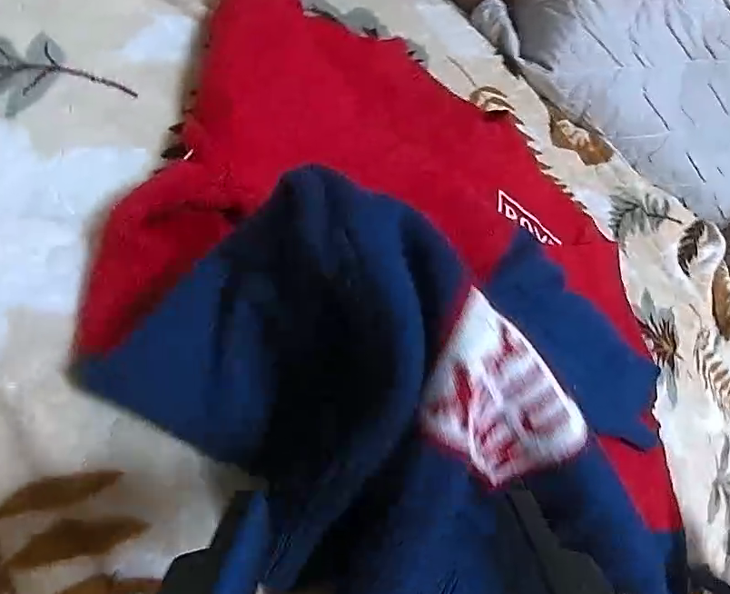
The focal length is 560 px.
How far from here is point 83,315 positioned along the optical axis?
0.154 meters

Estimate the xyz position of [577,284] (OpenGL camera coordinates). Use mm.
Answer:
(159, 12, -398)

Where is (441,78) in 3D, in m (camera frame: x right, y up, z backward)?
(0.064, 0.188, -0.448)

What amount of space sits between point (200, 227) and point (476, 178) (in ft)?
0.758

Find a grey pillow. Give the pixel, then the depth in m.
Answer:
(642,35), 0.571 m

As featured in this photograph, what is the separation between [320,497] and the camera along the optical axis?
0.489 ft

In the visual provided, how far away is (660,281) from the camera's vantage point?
1.881 feet

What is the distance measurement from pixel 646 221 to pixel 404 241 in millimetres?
543

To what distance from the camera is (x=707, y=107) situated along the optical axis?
66.8 cm

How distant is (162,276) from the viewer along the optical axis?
0.576 feet

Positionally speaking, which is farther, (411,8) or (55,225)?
(411,8)

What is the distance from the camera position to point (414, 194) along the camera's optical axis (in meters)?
0.276

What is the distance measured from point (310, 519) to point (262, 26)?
237 millimetres

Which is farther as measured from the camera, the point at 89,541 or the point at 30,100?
the point at 30,100

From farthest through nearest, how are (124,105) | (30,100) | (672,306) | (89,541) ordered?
1. (672,306)
2. (124,105)
3. (30,100)
4. (89,541)

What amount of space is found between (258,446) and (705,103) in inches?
31.19

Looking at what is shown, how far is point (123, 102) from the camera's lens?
210 millimetres

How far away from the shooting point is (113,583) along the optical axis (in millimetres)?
127
